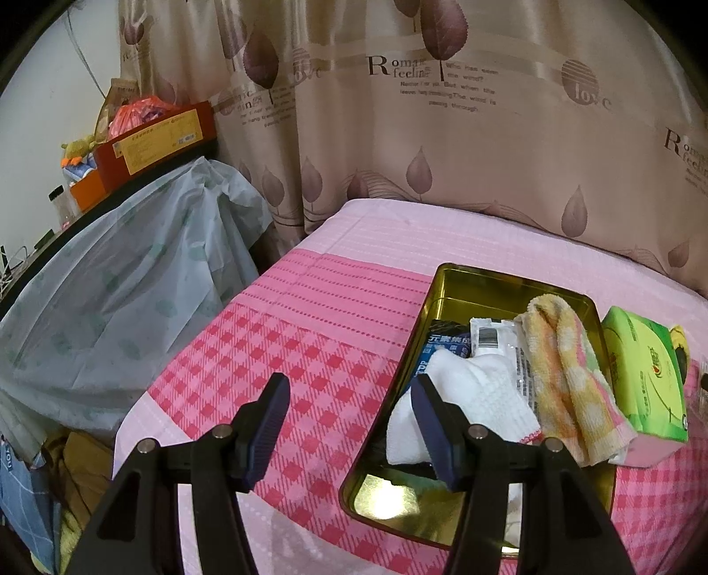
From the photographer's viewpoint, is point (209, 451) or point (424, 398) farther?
point (424, 398)

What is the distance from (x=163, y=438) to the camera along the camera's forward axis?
0.192 m

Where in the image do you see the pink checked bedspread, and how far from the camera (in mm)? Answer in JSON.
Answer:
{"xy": [283, 345], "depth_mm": 268}

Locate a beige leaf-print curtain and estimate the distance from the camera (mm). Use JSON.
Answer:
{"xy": [398, 111], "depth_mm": 382}

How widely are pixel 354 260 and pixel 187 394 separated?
26.6 cm

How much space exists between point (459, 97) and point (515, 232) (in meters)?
0.236

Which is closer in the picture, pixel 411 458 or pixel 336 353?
pixel 411 458

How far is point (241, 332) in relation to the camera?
0.944 ft

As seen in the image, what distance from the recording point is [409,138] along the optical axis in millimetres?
408

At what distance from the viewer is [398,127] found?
404 millimetres

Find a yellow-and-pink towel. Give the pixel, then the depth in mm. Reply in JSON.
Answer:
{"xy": [570, 370], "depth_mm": 117}

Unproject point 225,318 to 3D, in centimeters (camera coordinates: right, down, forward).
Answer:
(-15.2, 1.7, 30.8)

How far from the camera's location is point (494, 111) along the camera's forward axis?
11.45 inches

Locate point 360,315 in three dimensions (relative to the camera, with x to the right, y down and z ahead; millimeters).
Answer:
(12, 12, 289)

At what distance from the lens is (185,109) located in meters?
0.481

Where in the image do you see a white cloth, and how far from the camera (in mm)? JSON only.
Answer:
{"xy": [478, 398], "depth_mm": 120}

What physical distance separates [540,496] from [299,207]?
587 millimetres

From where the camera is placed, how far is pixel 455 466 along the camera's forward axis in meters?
0.064

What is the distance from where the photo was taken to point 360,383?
0.744ft

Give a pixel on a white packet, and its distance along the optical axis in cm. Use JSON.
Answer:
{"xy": [492, 338], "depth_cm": 17.8}

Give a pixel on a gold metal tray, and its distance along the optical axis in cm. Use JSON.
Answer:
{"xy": [448, 284], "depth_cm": 26.6}

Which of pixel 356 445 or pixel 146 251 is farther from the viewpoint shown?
pixel 146 251

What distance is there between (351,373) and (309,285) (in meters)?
0.143
